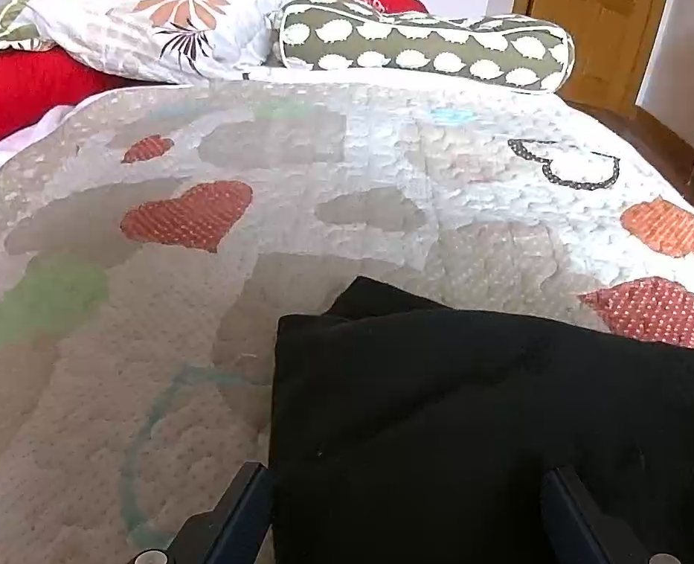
farther from lens, the black pants near [486, 455] or the heart-patterned quilt near [188, 291] = The heart-patterned quilt.
the spot at [176, 68] vs the spot at [632, 141] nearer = The spot at [176, 68].
real distance the spot at [632, 141] to the floral pillow near [166, 10] = 97.2 inches.
Euclidean distance the dotted pillow near [426, 42] to the heart-patterned quilt near [188, 291] = 19.2 inches.
